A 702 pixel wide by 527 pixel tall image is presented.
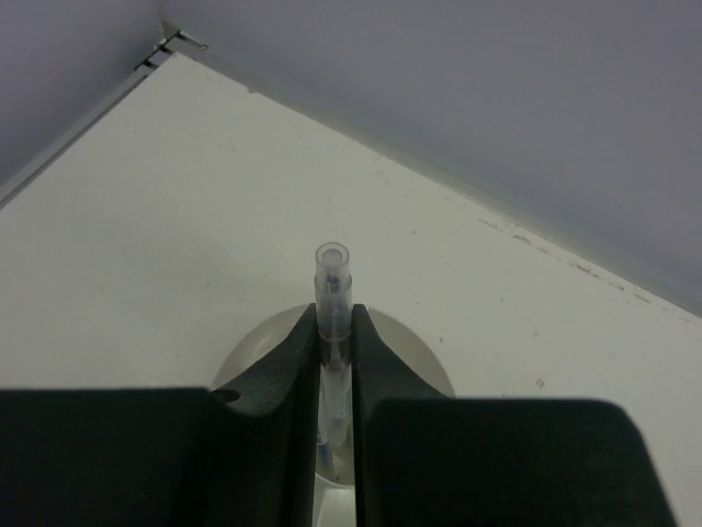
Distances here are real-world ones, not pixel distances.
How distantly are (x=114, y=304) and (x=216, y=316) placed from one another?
7.6 cm

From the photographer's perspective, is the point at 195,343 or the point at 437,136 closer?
the point at 195,343

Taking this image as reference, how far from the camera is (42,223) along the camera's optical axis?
338mm

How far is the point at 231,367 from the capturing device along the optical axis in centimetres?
23.4

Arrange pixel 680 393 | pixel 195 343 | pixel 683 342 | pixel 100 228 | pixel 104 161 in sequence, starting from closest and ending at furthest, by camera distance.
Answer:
pixel 195 343, pixel 100 228, pixel 104 161, pixel 680 393, pixel 683 342

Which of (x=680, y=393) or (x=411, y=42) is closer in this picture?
(x=411, y=42)

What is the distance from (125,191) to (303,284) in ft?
0.572

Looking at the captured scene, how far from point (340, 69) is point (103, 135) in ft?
0.772

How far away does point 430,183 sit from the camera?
1.516 ft

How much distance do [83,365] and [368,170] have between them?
0.304m

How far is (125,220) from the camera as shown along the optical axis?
0.356m

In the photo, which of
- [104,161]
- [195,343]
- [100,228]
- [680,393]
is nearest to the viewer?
[195,343]

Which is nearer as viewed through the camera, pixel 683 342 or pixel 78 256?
pixel 78 256

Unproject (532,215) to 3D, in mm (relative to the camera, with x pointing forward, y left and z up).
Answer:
(482, -198, 58)

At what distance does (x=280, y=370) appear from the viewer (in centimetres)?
9.3

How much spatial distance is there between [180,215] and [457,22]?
0.288m

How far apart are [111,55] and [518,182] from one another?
44.4 cm

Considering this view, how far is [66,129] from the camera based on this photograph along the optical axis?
398mm

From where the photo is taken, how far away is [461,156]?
0.464 m

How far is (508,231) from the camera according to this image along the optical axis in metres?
0.457

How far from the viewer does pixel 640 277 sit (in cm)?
47.9

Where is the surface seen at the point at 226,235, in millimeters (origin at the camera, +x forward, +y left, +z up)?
(373, 115, 27)

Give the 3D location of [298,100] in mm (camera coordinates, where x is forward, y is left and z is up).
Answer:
(476, 66, 186)
